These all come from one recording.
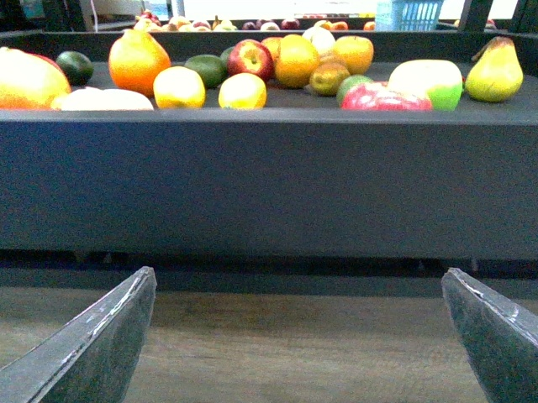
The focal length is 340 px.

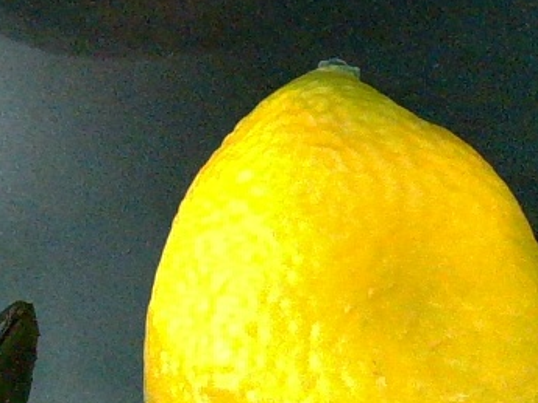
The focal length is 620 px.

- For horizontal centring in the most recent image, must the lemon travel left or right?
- Left.
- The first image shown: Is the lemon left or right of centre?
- Left.
